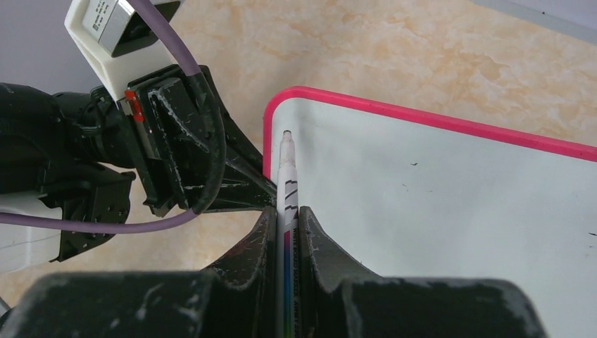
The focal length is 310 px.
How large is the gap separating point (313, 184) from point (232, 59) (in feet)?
1.043

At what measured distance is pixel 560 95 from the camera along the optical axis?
0.359m

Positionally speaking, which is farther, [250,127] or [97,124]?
[250,127]

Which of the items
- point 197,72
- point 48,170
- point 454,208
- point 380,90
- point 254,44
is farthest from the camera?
point 254,44

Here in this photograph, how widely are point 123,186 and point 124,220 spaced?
1.38 inches

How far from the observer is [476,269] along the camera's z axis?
211 millimetres

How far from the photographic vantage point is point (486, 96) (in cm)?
37.5

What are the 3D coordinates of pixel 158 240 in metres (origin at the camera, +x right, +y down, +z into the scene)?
(-0.193, 0.095, 0.416)

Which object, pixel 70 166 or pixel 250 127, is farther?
pixel 250 127

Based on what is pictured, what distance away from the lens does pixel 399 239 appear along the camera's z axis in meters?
0.220

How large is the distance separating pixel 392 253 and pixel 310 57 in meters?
0.306

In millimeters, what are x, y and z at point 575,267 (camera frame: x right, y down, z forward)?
(172, 60, 187)

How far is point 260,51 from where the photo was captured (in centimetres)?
45.0

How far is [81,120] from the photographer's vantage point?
22.2cm

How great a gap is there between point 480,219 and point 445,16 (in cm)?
33.4

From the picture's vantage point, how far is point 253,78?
1.451 feet

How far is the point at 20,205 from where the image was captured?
0.208 m

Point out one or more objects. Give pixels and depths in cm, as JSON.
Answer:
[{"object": "marker", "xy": [286, 169], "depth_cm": 15.3}]
